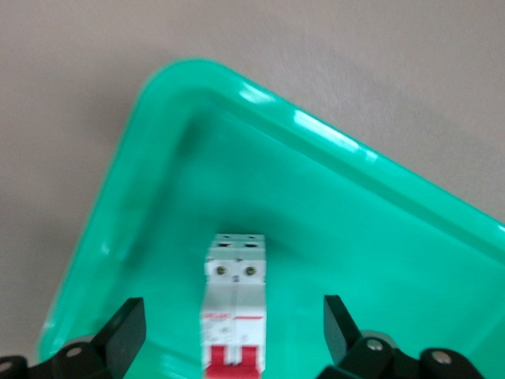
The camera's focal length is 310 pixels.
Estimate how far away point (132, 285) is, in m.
0.237
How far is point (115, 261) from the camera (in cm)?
22.5
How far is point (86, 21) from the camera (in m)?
0.188
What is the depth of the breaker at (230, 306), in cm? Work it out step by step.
Actual size ≈ 3.5 cm
Edge pixels: (202, 306), (265, 306)
Apparent size = 265 - 202 = 63 px
Distance from the camera = focal length × actual size / apparent size = 310 × 3.5 / 63 = 17.2 cm
